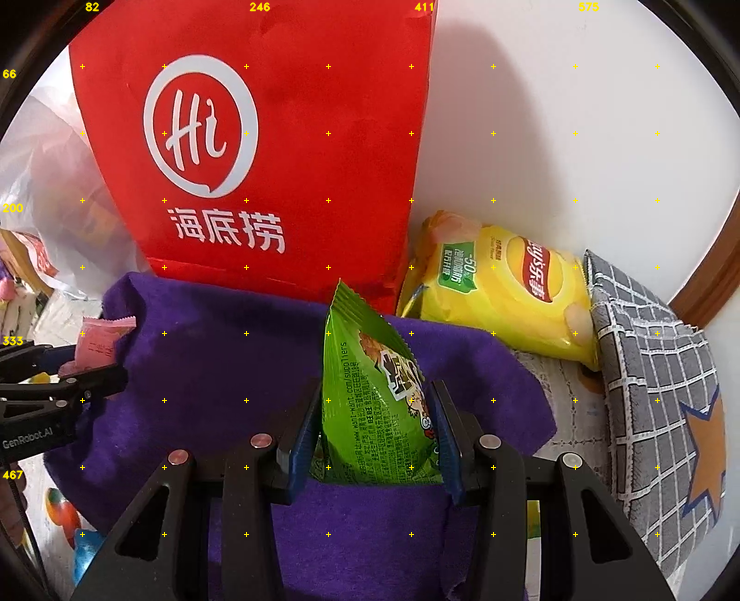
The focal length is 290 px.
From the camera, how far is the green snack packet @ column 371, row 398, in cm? 8.8
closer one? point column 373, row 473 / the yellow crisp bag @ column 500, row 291 point column 373, row 473
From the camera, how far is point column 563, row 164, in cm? 19.1
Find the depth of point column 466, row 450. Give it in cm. 7.1
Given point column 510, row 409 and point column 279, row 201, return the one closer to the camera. point column 279, row 201
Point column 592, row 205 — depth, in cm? 21.1
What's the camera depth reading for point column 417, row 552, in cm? 12.0
